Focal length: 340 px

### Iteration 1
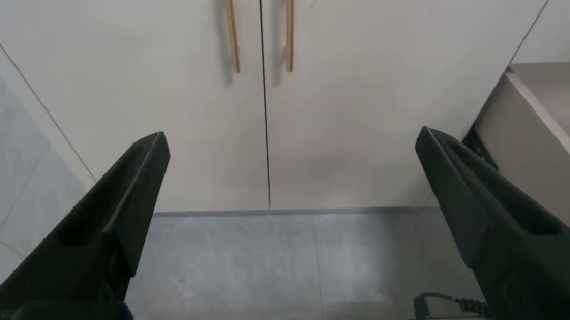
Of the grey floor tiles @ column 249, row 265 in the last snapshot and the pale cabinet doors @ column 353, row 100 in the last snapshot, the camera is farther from the grey floor tiles.
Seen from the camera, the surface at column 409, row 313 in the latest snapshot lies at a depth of 81 cm.

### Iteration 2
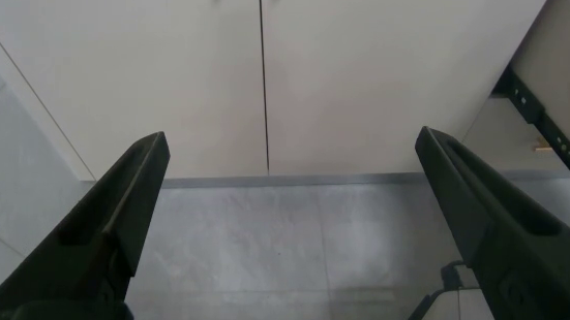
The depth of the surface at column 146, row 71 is 51 cm.
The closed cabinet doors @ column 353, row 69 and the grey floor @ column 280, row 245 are 42 cm apart.

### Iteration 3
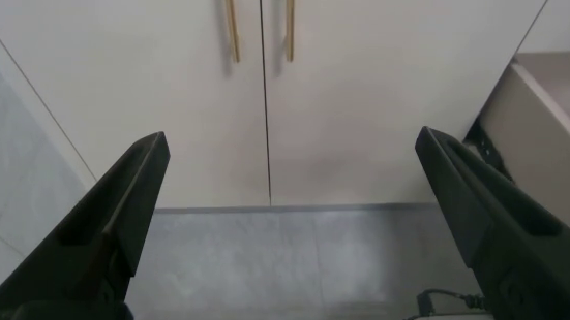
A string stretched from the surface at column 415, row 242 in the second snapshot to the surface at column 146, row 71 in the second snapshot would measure 65 cm.
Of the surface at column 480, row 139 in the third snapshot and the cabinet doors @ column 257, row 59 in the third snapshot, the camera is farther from the surface at column 480, row 139 in the third snapshot.
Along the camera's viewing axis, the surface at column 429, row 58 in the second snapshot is 53 cm out.
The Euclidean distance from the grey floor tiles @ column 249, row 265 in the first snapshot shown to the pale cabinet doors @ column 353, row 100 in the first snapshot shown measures 52 cm.
